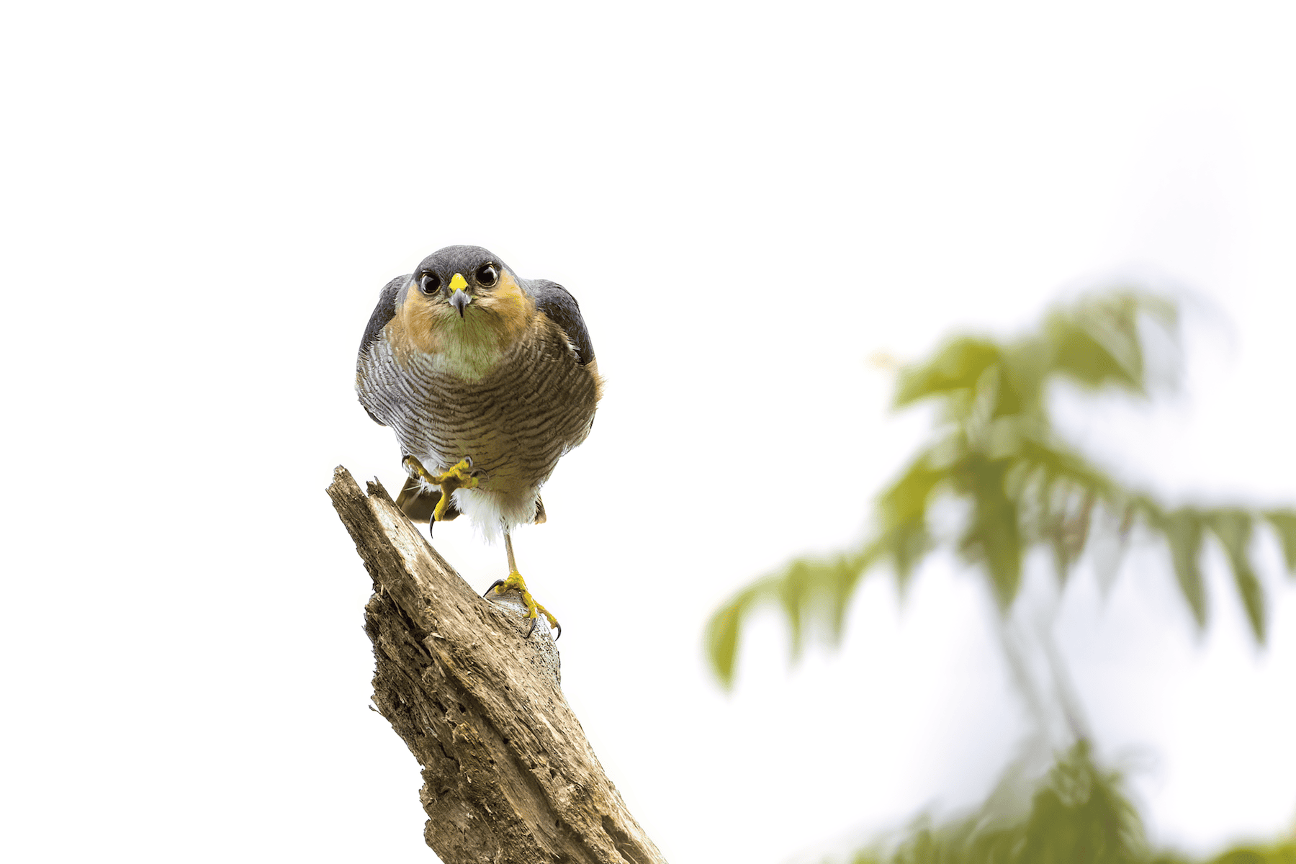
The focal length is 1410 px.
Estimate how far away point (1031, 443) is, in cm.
50.8
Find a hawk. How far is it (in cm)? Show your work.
Location: (479, 390)
Edges: (453, 246), (531, 631)
Apparent size = sqrt((531 - 453)^2 + (631 - 246)^2) = 393 px
True size ≈ 19.0 cm
Depth = focal length * true size / apparent size = 1410 * 19.0 / 393 = 68.2 cm
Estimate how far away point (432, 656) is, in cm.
59.9
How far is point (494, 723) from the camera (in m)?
0.594
